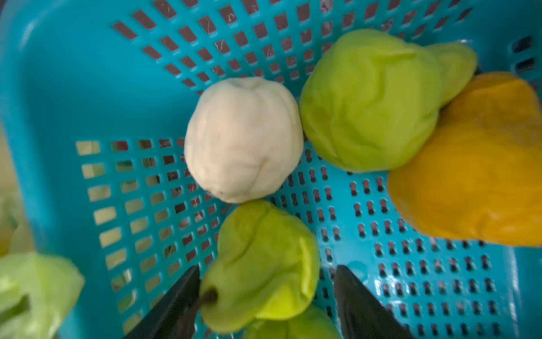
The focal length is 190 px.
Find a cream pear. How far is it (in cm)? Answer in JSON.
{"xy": [243, 140], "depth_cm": 9.0}
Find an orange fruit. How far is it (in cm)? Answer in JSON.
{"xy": [475, 164], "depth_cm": 7.7}
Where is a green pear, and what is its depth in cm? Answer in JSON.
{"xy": [260, 252], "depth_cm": 9.9}
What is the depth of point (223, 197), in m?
0.111
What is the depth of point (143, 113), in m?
0.116
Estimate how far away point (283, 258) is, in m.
0.103
